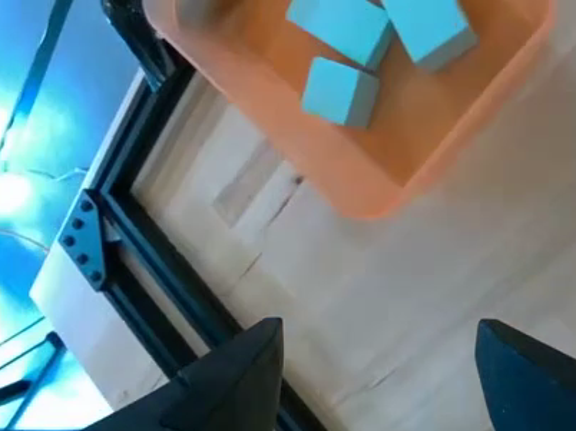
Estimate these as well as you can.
the orange bin @ [459, 129] from gripper fingertips: 11.6 centimetres
